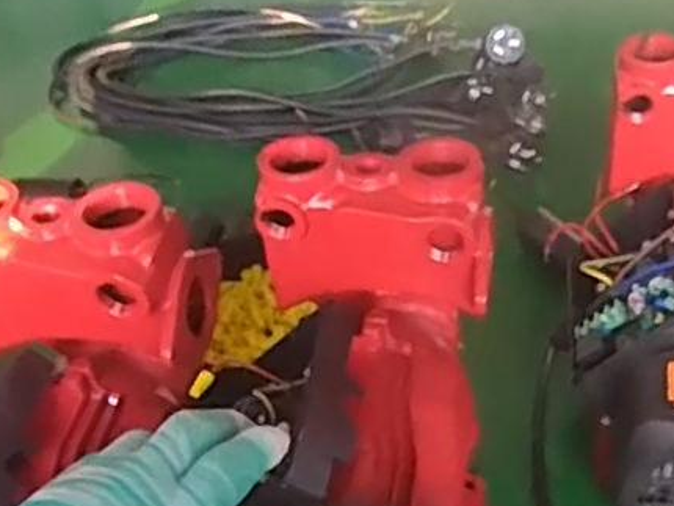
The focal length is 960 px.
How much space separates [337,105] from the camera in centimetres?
93.2

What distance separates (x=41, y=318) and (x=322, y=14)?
0.615m

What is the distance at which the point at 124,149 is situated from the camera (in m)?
0.936

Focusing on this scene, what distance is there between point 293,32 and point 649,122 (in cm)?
55.7

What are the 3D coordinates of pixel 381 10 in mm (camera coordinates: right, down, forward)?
(50, -251, 1050)

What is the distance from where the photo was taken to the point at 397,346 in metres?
0.521

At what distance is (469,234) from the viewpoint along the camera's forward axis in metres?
0.483

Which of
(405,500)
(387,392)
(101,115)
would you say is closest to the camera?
(405,500)

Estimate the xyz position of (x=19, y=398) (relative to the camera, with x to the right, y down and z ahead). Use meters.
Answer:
(-0.156, 0.074, 0.494)

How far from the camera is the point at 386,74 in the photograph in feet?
3.112

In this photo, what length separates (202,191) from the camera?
904mm

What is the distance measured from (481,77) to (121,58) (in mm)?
362

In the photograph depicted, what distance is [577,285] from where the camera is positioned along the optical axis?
1.918 ft

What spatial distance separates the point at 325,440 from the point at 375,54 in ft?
2.028

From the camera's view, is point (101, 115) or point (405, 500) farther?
point (101, 115)

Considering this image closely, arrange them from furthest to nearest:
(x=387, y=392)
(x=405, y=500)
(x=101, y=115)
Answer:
(x=101, y=115)
(x=387, y=392)
(x=405, y=500)

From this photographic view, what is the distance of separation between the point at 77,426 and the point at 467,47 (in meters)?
0.571

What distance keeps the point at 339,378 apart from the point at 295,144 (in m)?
0.124

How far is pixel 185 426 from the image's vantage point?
0.417 meters

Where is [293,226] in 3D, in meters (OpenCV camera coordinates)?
(-0.021, -0.013, 0.505)

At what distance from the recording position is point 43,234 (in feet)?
1.590
